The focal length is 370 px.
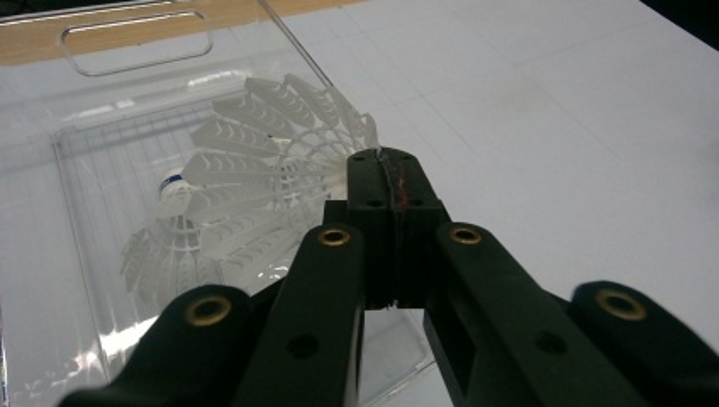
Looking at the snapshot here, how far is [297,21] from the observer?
1.199ft

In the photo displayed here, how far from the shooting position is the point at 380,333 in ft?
0.67

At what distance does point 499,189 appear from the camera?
0.28 metres

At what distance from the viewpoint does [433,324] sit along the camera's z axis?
0.275 ft

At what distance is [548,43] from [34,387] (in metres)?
0.51

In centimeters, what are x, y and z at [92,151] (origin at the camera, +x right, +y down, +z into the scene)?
(-17.9, -3.5, 24.6)

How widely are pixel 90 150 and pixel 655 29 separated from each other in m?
0.62

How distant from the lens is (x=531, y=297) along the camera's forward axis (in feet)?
0.20

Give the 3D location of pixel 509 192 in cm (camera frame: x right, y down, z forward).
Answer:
(11.5, -0.8, 27.8)

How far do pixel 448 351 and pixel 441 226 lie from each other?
0.088 feet

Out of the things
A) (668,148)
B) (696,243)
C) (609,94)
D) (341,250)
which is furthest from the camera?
(609,94)

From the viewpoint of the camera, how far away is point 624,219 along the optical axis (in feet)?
0.91

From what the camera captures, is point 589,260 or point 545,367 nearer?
point 545,367

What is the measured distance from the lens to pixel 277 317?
0.06m

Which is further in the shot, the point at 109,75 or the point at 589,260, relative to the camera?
the point at 109,75

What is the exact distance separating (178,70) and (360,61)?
15.7cm

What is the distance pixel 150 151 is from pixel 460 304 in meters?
0.25

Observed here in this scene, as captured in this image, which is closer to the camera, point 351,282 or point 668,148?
point 351,282

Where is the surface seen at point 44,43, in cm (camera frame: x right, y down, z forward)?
(-25.6, -13.1, 29.8)

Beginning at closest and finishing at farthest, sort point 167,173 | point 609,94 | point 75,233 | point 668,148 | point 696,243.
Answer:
point 75,233
point 167,173
point 696,243
point 668,148
point 609,94

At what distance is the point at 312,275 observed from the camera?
68 mm

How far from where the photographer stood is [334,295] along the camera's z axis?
0.206 feet

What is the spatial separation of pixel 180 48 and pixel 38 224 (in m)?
0.18
